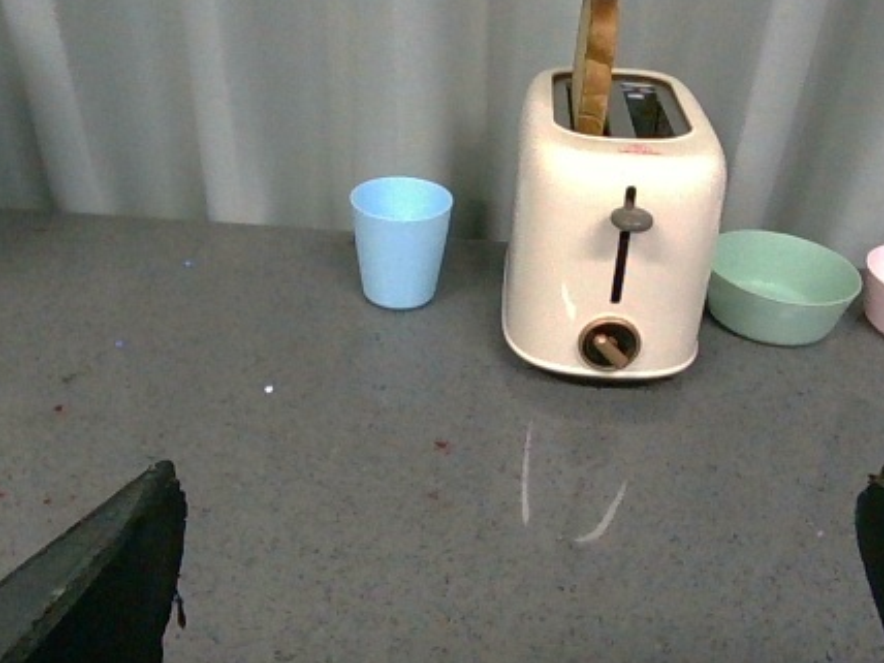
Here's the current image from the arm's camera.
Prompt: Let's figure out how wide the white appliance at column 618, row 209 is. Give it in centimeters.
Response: ~12.5cm.

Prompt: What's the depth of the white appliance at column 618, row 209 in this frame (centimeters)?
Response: ~47.6cm.

